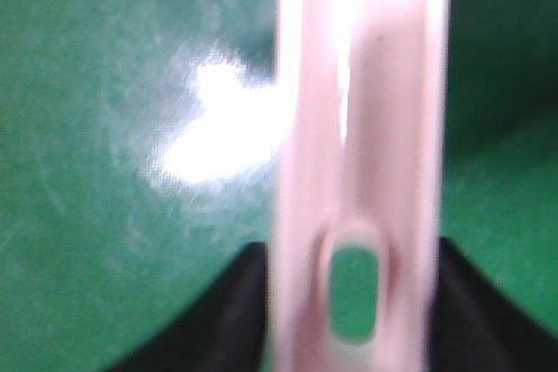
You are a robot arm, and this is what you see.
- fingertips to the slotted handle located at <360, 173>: 2.3 centimetres
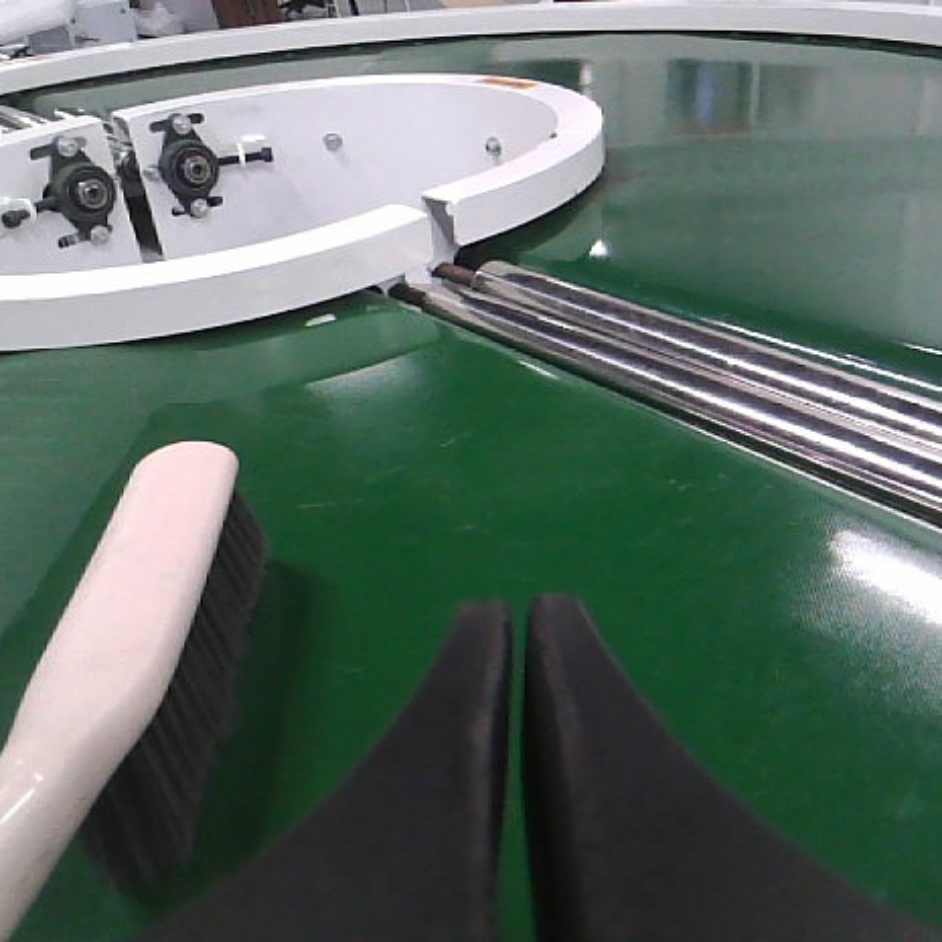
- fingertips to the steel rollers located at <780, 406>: 37.6 centimetres
